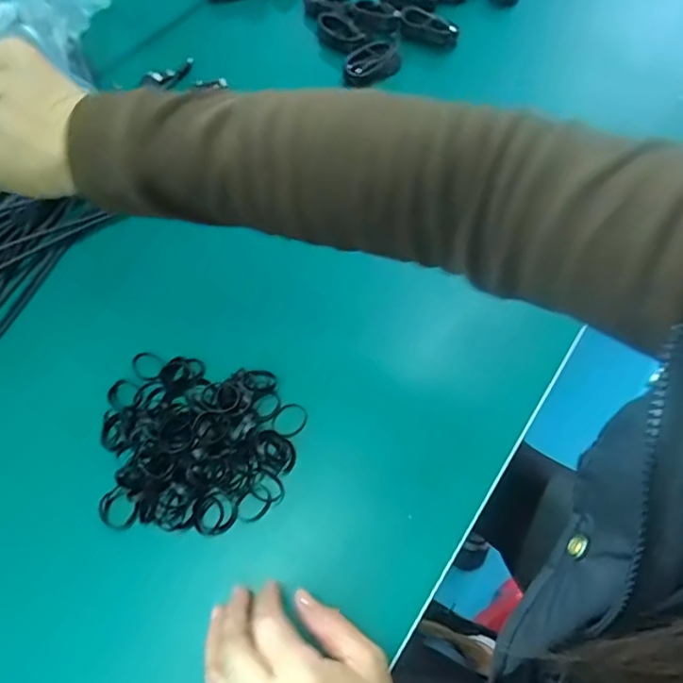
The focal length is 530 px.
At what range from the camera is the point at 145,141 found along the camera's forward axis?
0.900ft

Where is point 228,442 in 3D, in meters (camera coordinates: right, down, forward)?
(-0.083, 0.075, 0.394)

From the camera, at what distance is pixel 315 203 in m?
0.287

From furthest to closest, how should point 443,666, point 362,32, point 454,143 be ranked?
point 362,32 → point 443,666 → point 454,143

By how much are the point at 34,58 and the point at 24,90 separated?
2.5 centimetres

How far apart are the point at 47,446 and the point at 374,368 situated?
29.9cm

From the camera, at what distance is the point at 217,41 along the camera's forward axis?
693 millimetres

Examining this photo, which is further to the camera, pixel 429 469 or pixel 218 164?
pixel 429 469

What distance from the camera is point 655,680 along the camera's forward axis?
0.611ft

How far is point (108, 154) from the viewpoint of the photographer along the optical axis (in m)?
0.277

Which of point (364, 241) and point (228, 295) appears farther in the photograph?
point (228, 295)

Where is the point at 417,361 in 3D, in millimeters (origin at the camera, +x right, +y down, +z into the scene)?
(67, 18, 468)

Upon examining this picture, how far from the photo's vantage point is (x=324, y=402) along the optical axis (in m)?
0.498

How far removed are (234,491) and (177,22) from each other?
60.0 centimetres

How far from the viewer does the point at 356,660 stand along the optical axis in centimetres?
30.6

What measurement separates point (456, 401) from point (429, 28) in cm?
43.9

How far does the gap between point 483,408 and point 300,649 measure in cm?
24.8

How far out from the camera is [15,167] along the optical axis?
0.292 meters

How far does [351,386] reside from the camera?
491mm

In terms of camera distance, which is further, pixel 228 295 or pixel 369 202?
pixel 228 295

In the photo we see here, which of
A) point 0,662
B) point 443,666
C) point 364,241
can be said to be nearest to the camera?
point 364,241

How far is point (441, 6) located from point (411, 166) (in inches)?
20.01

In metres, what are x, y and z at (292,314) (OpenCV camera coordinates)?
(-0.044, -0.024, 0.484)
